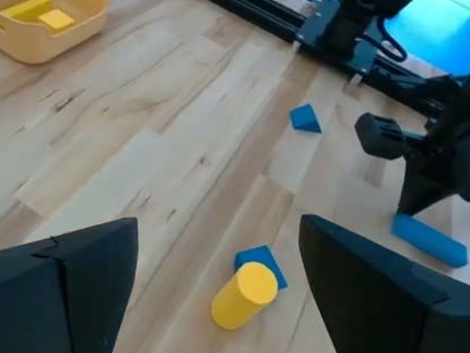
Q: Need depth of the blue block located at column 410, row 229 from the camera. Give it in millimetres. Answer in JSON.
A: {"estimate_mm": 390}
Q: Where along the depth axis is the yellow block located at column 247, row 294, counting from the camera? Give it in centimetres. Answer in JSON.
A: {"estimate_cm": 24.6}
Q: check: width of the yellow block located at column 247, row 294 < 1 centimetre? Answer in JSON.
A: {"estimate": false}
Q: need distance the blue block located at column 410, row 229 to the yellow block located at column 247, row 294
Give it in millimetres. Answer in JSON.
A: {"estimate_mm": 246}
